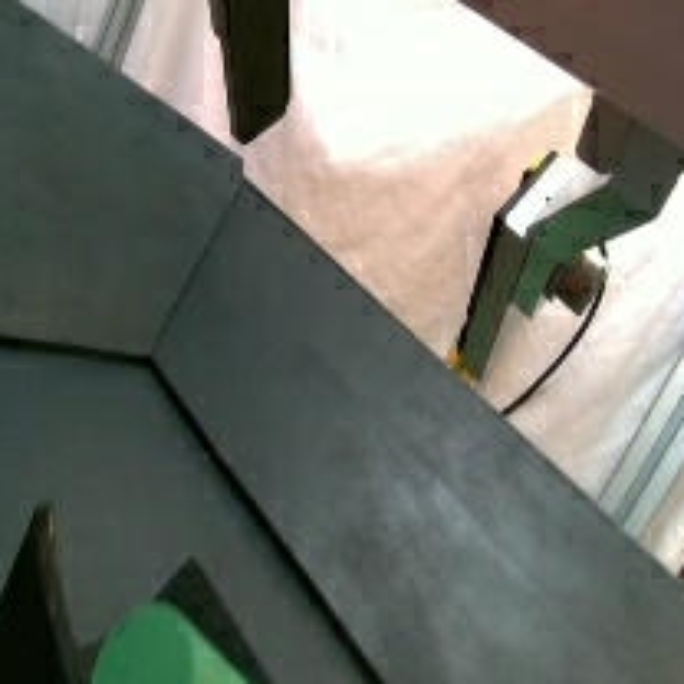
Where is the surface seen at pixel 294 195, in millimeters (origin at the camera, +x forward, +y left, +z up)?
(677, 63, 146)

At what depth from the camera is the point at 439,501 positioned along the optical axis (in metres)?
0.414

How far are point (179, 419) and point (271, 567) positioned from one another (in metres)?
0.136

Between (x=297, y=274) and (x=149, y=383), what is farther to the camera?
(x=297, y=274)

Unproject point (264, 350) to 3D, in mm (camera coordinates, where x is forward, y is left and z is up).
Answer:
(486, 73, -6)

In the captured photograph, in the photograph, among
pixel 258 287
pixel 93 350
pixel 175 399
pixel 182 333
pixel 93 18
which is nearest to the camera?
pixel 93 350

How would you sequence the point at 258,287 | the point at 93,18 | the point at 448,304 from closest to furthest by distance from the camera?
1. the point at 258,287
2. the point at 448,304
3. the point at 93,18

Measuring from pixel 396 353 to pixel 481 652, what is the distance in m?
0.206

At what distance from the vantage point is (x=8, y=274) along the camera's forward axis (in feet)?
1.203

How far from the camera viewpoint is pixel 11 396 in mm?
334

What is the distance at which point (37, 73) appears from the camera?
39.9 cm

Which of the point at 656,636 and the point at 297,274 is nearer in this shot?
the point at 656,636

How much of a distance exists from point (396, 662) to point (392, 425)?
0.145 meters

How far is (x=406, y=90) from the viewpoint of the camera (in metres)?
0.616

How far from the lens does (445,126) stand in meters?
0.588

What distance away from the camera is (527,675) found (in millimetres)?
353

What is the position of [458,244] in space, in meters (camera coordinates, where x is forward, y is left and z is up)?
(0.584, -0.132, 0.083)

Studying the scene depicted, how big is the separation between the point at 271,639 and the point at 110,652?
0.186m

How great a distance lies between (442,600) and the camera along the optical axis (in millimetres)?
375

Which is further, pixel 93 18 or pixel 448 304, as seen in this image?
pixel 93 18

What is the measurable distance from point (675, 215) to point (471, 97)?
0.225m

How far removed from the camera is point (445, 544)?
0.396 meters

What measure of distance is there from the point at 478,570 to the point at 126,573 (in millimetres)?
245
